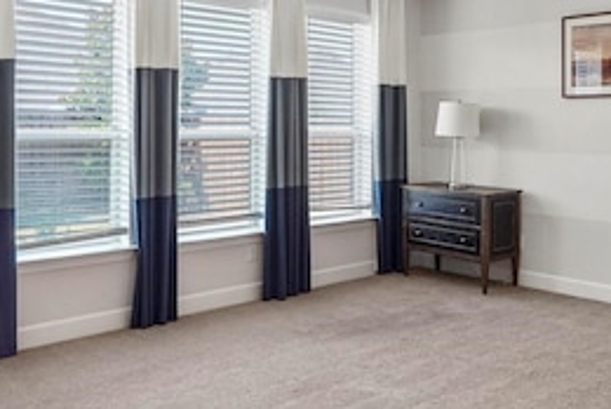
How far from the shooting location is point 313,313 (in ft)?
17.8

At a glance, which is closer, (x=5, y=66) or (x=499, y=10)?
(x=5, y=66)

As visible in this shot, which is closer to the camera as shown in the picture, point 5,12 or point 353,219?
point 5,12

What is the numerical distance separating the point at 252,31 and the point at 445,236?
2.30m

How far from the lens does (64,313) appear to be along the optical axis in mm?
4950

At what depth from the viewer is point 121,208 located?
17.0 ft

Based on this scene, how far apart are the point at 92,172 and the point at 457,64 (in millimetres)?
3328

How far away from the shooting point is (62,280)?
4.92 meters

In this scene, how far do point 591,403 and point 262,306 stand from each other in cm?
271

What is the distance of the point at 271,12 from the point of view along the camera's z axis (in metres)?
5.65

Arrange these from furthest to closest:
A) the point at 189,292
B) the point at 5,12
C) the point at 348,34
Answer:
the point at 348,34, the point at 189,292, the point at 5,12

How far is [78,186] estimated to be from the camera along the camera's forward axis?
501cm

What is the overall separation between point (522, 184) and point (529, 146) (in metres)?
0.33

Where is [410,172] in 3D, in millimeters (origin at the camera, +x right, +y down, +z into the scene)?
(1026, -315, 7073)

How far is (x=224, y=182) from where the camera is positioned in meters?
5.72

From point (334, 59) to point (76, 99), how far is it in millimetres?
2324

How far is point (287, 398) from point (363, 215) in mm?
3010

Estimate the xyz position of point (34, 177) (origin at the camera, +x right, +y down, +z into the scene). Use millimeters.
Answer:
(-1632, -184, 4806)

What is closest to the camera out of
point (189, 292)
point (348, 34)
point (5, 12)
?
point (5, 12)

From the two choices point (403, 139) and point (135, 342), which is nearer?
point (135, 342)

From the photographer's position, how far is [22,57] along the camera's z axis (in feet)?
15.4

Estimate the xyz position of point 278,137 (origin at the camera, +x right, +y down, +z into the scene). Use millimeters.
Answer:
(-185, -524, 5723)

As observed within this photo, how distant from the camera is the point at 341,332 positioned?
16.2 ft
